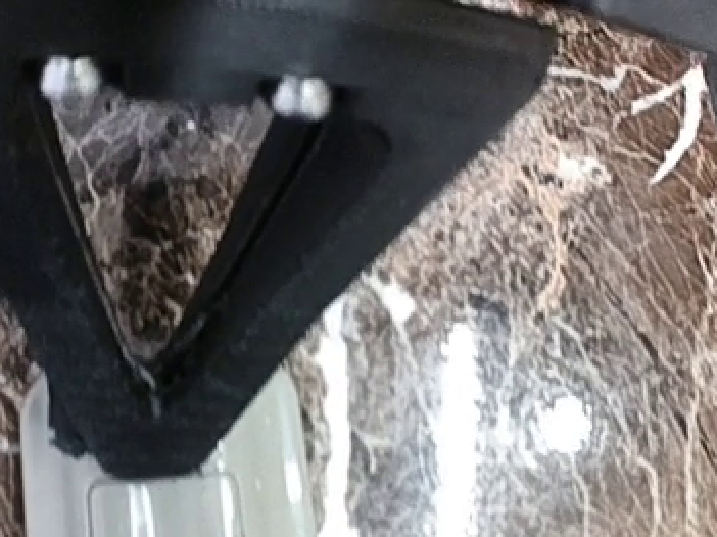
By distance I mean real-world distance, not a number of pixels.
Q1. I'm wondering how far the spot at (115, 458) is from the spot at (440, 497). Tell me briefly.
A1. Just about 68 mm.

Q2. I'm wondering how far the spot at (693, 521) is from the spot at (564, 535). Tell me briefly.
A2. Just about 36 mm.

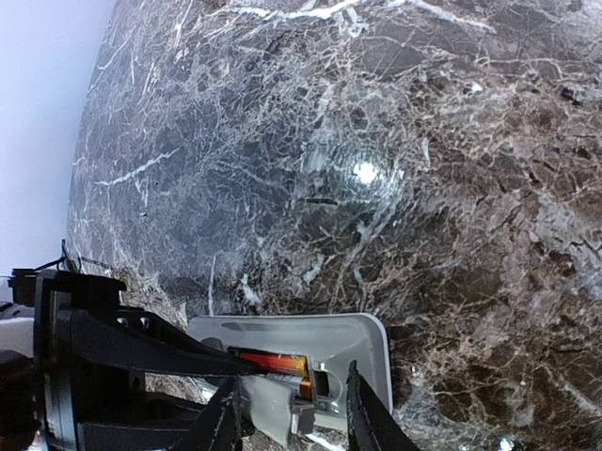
Q3. I'm wondering how far the spot at (418, 229) is from the spot at (31, 375). Tell me briefly.
A3. Just about 180 mm.

Q4. I'm wondering how far the spot at (91, 248) is from the spot at (499, 424). Tell me briefly.
A4. Just about 506 mm.

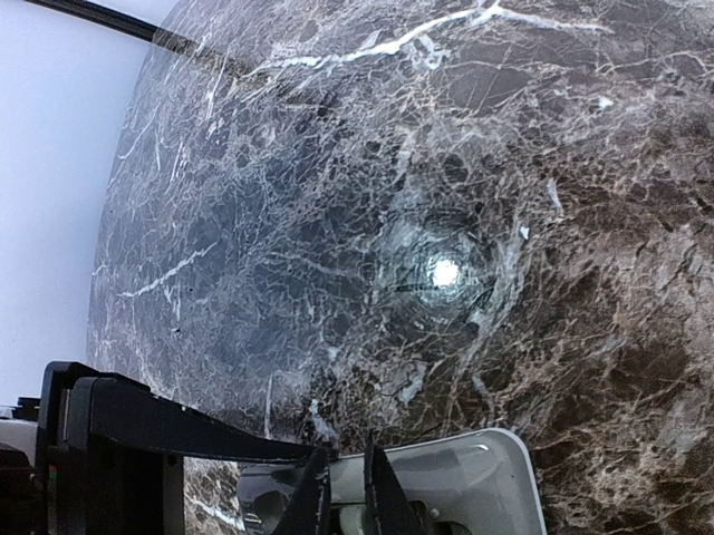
Q5. I'm wondering how far the spot at (575, 292) is from the spot at (300, 224). Tell me briefly.
A5. Just about 116 mm.

Q6. I'm wondering how far the spot at (459, 95) is from the spot at (581, 457). Tell me briefly.
A6. Just about 117 mm.

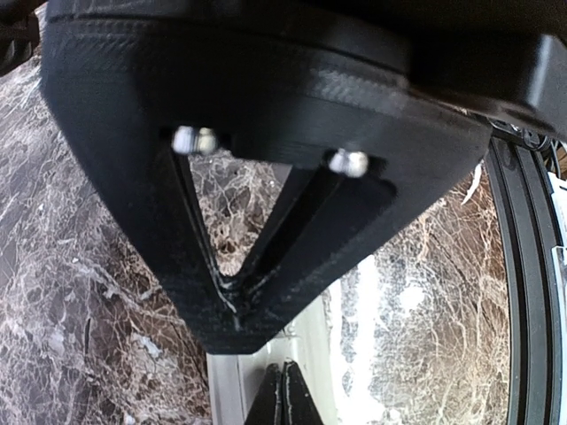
Q7. I'm wondering how far the spot at (284, 167) is from the spot at (464, 397). Tell me briefly.
A7. Just about 159 mm.

Q8. I'm wondering how far the spot at (519, 209) is from the spot at (232, 180). Tell me briefly.
A8. Just about 199 mm.

